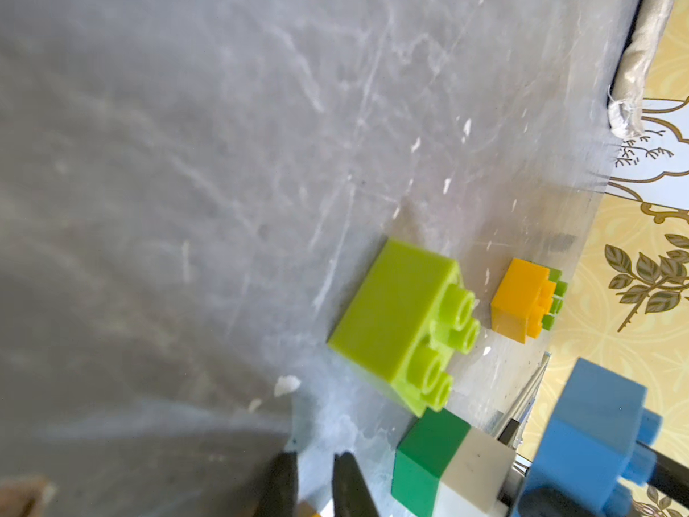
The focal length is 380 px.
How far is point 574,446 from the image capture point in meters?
0.123

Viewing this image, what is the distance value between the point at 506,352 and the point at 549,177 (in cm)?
13.5

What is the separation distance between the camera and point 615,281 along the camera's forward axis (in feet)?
1.990

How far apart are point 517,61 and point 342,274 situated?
103 millimetres

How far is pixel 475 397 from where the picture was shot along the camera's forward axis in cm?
26.8

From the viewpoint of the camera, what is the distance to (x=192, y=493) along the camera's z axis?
0.070 metres

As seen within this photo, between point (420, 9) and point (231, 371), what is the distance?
8.0 cm

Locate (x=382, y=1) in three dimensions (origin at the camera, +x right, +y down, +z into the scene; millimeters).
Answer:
(7, -45, 73)

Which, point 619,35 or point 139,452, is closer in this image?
point 139,452

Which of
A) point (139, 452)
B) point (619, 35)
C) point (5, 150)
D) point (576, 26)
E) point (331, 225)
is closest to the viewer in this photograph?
point (5, 150)

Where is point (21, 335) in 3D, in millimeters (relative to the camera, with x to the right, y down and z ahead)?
(-37, 8, 40)

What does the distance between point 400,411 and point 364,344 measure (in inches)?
2.88

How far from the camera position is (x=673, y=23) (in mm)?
546

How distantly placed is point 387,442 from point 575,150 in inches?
9.43

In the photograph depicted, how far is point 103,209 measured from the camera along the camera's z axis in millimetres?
43

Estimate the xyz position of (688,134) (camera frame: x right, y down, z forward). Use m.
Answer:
(0.449, -0.153, 0.549)

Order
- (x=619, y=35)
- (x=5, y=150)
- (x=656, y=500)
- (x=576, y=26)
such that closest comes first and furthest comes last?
(x=5, y=150), (x=576, y=26), (x=619, y=35), (x=656, y=500)

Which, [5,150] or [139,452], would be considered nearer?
[5,150]

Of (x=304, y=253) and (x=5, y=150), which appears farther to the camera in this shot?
(x=304, y=253)

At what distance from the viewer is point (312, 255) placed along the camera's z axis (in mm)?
78

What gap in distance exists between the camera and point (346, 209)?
8.3cm

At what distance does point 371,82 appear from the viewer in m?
0.078

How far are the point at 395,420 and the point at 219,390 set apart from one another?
0.323ft
